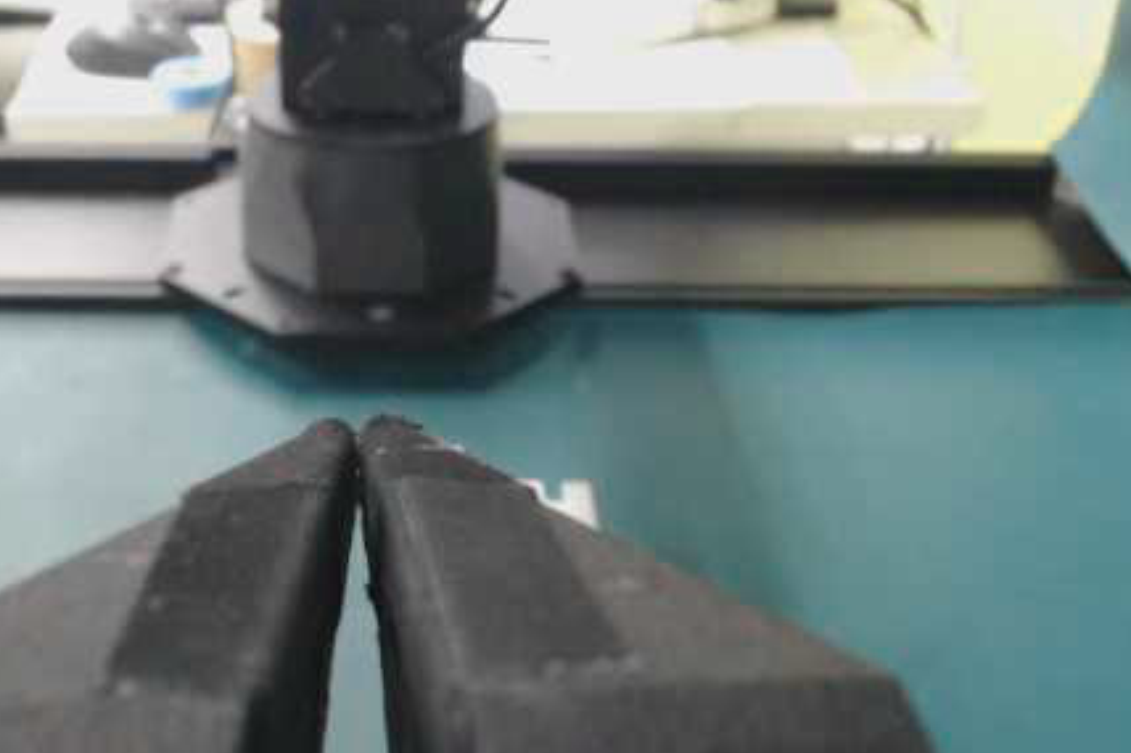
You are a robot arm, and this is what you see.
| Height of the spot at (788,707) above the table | 13.1 in |
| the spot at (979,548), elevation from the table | 0.0 in |
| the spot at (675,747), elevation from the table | 13.1 in |
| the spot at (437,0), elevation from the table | 7.1 in |
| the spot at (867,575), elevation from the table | 0.0 in |
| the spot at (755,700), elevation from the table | 13.1 in |
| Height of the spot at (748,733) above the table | 13.1 in |
